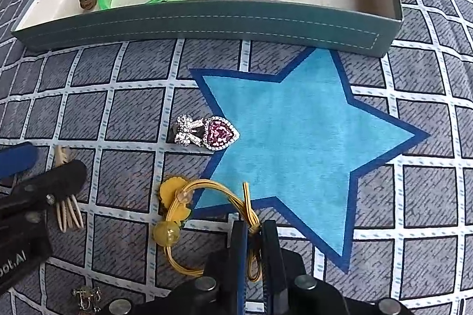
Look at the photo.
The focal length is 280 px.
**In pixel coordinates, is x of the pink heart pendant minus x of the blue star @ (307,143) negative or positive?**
negative

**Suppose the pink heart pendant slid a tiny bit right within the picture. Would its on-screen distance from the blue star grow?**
no

